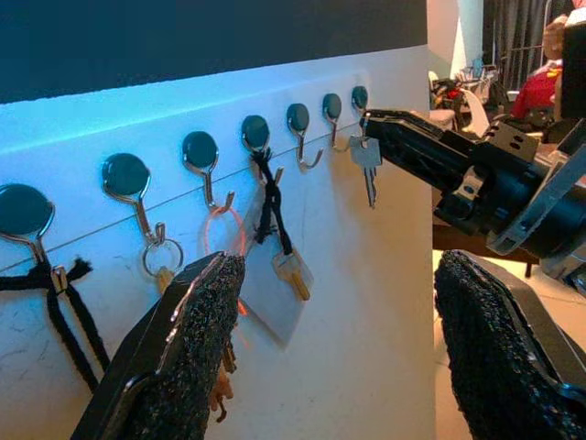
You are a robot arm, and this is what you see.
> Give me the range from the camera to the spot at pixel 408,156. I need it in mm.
approximately 236 millimetres
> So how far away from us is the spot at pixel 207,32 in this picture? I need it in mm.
approximately 187 millimetres
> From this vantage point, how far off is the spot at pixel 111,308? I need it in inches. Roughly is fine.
approximately 6 inches
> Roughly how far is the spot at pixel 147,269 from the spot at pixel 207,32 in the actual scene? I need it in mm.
approximately 121 millimetres
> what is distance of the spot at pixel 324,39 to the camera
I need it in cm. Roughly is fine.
approximately 26 centimetres
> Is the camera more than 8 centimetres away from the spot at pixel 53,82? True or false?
true
